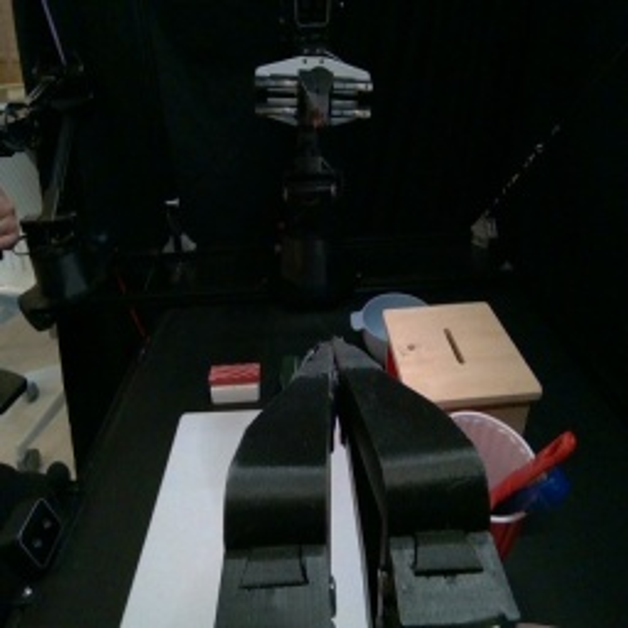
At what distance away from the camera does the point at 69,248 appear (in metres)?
0.795

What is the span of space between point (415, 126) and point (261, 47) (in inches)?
15.02

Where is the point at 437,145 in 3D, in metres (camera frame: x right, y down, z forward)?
(0.303, -0.308, 0.932)

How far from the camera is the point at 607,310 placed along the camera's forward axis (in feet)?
2.123

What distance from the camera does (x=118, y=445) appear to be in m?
0.550

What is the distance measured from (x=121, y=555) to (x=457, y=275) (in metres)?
0.768

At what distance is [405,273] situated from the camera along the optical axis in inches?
36.16

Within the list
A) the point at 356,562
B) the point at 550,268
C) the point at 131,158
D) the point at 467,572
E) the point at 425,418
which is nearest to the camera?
the point at 467,572

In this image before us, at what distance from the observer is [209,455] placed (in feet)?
1.739

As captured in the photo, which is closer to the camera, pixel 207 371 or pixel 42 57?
pixel 207 371

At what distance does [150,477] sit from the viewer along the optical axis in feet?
1.659

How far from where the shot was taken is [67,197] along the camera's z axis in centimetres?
84.8

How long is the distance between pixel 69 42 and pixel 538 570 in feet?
3.526

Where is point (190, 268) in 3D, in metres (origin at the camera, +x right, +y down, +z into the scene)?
(-0.302, -0.085, 0.943)

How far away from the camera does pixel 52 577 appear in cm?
40.9

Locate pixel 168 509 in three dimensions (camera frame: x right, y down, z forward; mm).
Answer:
(-178, 178, 469)

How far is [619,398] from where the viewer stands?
1.968 feet

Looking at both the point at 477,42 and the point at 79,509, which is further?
the point at 477,42

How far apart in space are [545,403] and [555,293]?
247 millimetres

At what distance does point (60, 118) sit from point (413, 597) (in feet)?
3.201

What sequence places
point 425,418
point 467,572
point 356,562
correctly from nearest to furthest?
point 467,572 < point 425,418 < point 356,562

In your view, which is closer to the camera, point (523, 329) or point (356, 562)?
point (356, 562)

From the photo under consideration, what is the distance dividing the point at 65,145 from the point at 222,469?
2.083ft
